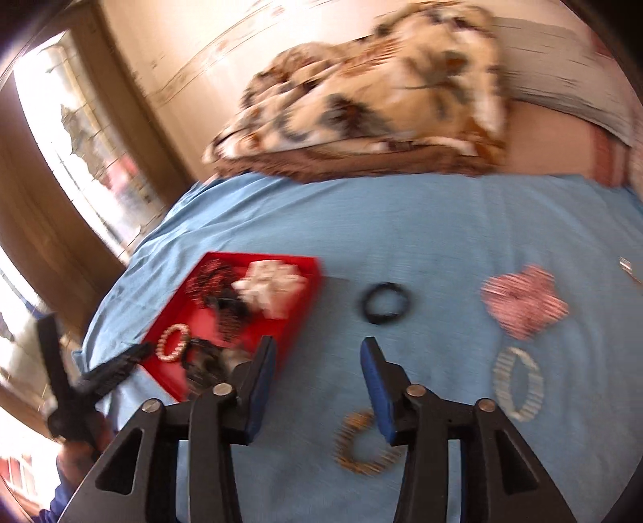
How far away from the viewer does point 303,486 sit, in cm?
16.0 cm

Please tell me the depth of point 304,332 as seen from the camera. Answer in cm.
28.2 cm

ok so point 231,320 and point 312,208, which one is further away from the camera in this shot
point 312,208

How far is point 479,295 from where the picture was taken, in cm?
23.2 cm

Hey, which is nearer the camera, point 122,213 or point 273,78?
point 273,78

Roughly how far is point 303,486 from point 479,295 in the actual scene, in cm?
26.4 cm

